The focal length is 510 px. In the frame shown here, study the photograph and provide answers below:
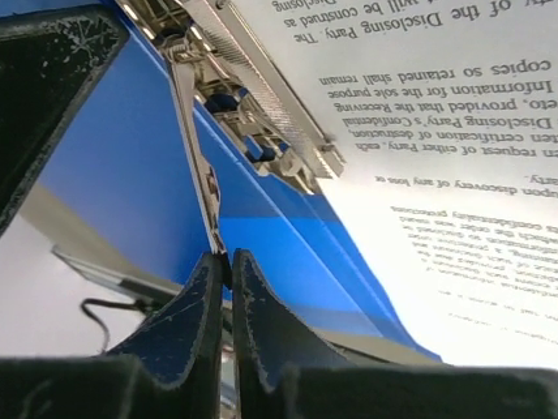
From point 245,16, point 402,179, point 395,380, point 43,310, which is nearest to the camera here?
point 395,380

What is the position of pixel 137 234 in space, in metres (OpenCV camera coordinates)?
(-0.101, 0.018, 0.361)

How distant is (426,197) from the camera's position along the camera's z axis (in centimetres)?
13.7

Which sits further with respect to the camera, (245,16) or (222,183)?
(222,183)

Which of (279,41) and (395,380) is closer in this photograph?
(395,380)

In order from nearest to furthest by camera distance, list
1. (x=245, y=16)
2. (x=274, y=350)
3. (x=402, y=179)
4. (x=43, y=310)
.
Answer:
(x=274, y=350)
(x=245, y=16)
(x=402, y=179)
(x=43, y=310)

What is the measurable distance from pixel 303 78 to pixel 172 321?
66 millimetres

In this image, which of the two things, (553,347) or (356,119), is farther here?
(553,347)

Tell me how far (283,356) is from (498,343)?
0.436ft

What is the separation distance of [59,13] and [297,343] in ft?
0.36

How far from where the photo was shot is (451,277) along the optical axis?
0.17 meters

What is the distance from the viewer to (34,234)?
2.296 feet

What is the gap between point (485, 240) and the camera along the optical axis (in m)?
0.14

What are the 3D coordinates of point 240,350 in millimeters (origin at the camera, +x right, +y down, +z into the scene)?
(-6, 22, 80)

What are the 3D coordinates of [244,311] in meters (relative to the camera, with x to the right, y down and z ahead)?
(-0.007, 0.019, 0.097)

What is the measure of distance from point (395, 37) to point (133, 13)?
0.07 meters

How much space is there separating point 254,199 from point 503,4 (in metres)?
0.13

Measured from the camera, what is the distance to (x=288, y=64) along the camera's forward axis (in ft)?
0.40

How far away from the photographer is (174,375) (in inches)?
2.56

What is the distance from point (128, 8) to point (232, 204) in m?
0.10

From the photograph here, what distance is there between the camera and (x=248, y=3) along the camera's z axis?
112 millimetres

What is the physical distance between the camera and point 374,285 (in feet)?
0.68

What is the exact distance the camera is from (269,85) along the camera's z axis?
128 mm
